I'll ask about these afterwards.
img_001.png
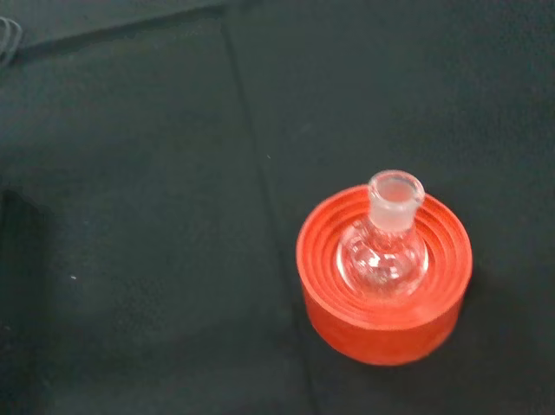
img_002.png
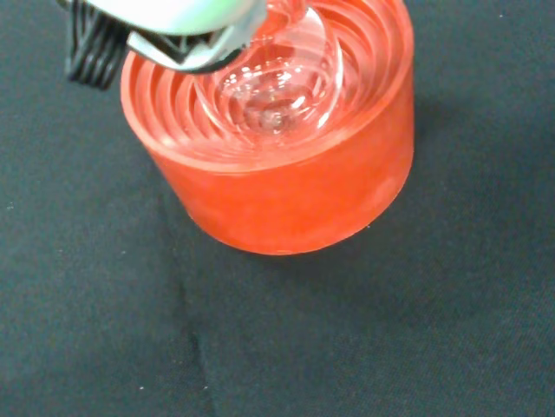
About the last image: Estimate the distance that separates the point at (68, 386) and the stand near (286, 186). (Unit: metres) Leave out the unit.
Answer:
0.097
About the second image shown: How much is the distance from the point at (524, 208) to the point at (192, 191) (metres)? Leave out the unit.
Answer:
0.108
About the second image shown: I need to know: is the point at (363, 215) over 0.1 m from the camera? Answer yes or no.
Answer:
Yes.
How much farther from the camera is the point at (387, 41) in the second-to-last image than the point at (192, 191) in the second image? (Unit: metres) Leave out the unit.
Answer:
0.318
